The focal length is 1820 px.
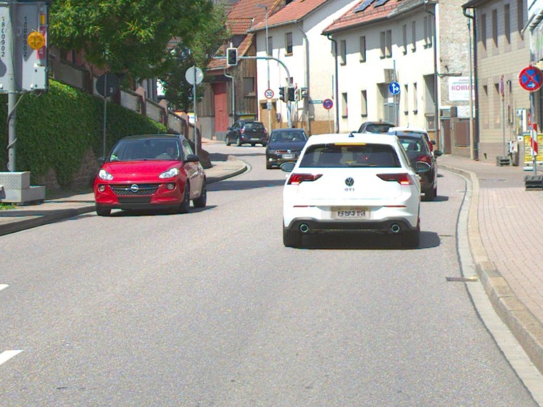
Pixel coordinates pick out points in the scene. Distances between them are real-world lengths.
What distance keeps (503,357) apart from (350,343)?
4.09 feet

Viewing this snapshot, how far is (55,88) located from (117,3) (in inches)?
329

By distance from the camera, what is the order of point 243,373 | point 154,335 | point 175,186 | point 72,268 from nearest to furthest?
point 243,373 < point 154,335 < point 72,268 < point 175,186

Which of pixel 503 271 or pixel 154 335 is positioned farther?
pixel 503 271

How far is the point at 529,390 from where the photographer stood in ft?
35.4

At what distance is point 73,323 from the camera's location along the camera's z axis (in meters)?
14.5

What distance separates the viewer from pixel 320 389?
1100 centimetres

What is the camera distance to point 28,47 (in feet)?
120

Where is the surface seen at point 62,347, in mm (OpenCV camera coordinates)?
(-1467, 1004, 12826)

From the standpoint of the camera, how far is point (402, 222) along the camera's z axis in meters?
22.3

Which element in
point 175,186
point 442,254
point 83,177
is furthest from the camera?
point 83,177

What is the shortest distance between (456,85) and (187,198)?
44.9 metres

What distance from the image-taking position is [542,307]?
14360mm

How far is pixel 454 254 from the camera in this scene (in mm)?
21757

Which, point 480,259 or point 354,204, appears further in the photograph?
point 354,204

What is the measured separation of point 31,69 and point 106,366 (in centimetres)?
2520

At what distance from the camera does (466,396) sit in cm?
1078

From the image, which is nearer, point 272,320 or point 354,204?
point 272,320

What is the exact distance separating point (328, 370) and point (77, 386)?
1.70 meters

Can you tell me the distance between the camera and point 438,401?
10.5 metres

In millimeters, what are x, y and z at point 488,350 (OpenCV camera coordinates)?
(1521, 1024, 12764)

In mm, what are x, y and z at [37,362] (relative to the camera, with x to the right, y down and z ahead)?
(-1552, 1049, 12172)

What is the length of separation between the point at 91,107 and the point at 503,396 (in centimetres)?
3502
